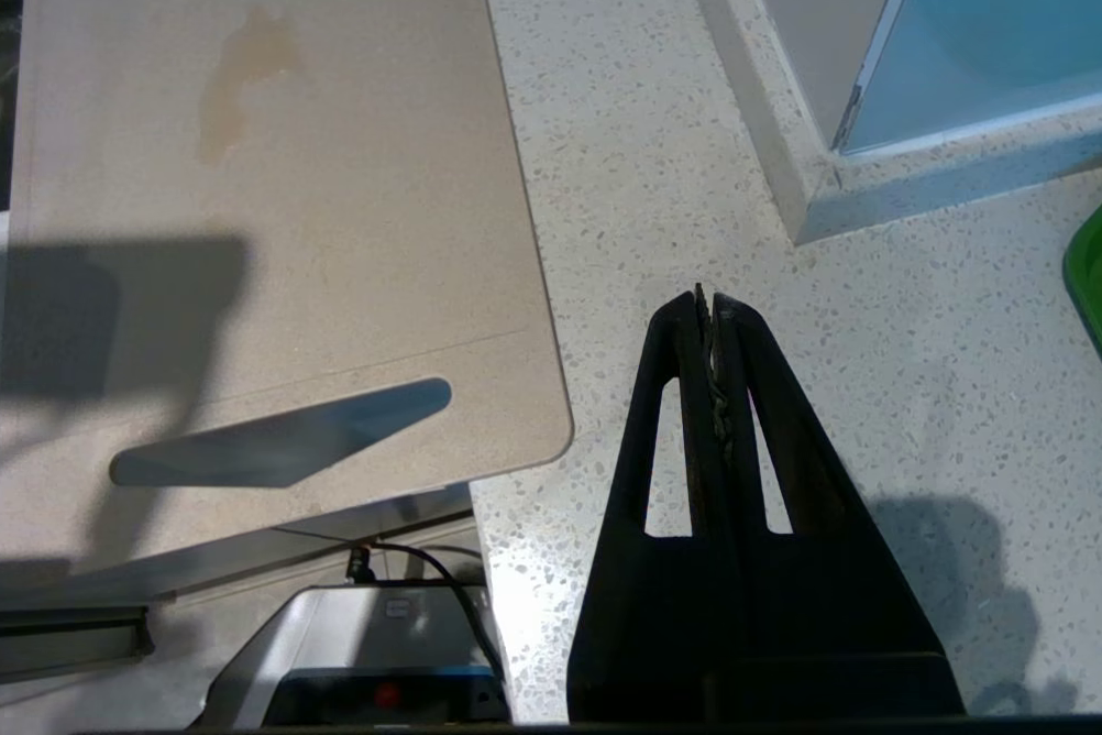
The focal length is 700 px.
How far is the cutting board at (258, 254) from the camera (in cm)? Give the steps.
True size ~ 27.1 cm
Opposite edges: (5, 257), (536, 251)
Apparent size = sqrt((536 - 5)**2 + (257 - 251)**2) = 531 px
Distance from the camera = focal length * true size / apparent size = 700 * 27.1 / 531 = 35.7 cm
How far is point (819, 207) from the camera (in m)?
0.304
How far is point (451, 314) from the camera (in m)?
0.329
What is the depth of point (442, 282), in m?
0.335
